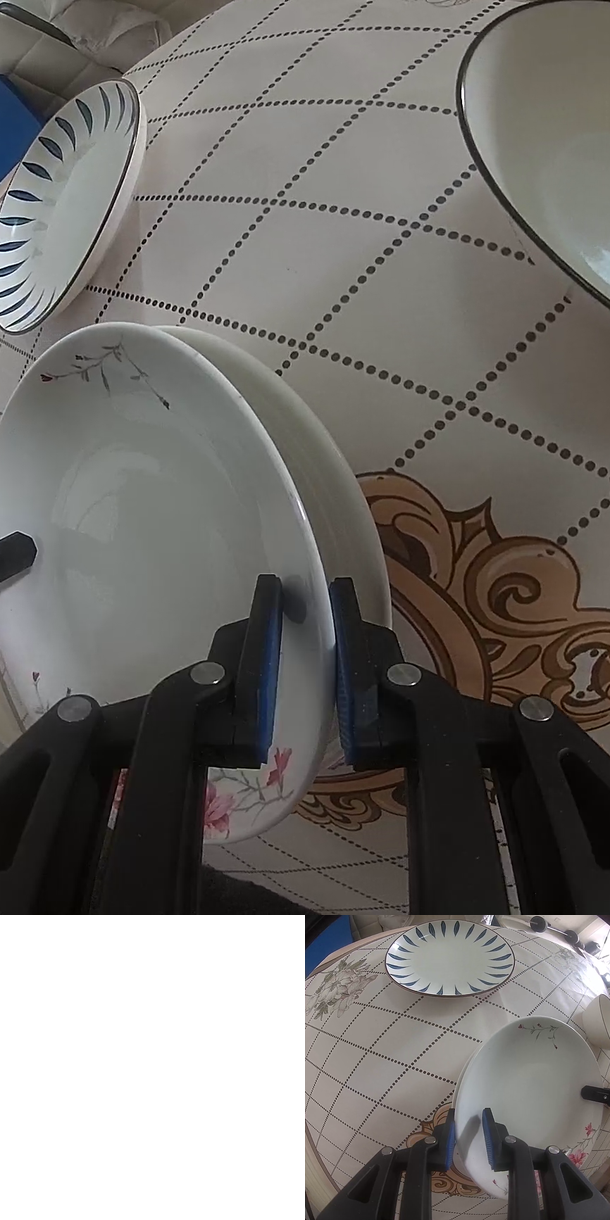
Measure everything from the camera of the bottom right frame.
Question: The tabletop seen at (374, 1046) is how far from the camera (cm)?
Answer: It's roughly 15.7 centimeters from the lens.

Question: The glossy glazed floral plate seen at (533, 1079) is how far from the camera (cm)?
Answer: It's roughly 14.4 centimeters from the lens.

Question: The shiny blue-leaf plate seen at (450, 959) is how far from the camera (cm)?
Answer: It's roughly 16.9 centimeters from the lens.

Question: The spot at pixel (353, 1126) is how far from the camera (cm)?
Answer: It's roughly 15.0 centimeters from the lens.

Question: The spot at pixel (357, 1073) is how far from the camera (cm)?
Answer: It's roughly 15.4 centimeters from the lens.

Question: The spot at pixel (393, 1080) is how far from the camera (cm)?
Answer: It's roughly 15.8 centimeters from the lens.

